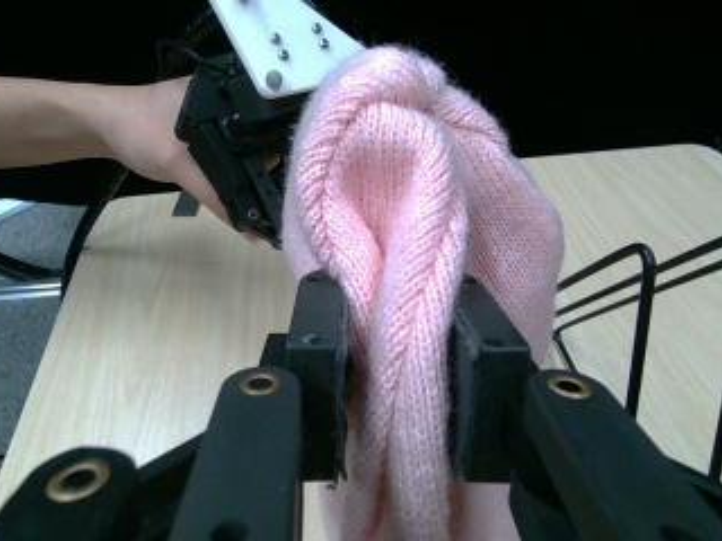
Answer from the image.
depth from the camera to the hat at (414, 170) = 9 centimetres.
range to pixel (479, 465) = 8 centimetres.
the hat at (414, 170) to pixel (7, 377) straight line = 131 centimetres.
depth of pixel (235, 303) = 36 centimetres.
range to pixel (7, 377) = 108 centimetres.
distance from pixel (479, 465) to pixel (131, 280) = 36 centimetres.
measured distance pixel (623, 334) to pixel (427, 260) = 31 centimetres.
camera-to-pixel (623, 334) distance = 34 centimetres.
